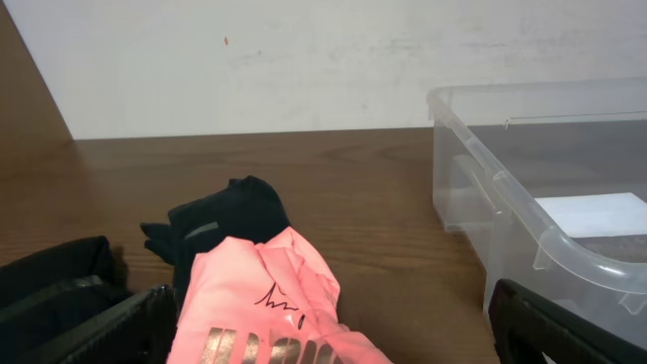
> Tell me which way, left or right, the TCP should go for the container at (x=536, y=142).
right
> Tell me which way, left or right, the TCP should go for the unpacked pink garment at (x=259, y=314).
left
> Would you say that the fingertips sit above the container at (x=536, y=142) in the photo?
Nope
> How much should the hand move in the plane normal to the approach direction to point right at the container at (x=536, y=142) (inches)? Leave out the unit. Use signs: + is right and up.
9.8, -2.2
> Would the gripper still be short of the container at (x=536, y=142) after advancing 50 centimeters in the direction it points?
Nope
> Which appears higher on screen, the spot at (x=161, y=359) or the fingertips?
The fingertips
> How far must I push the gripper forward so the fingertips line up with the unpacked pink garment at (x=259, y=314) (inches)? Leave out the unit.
3.7
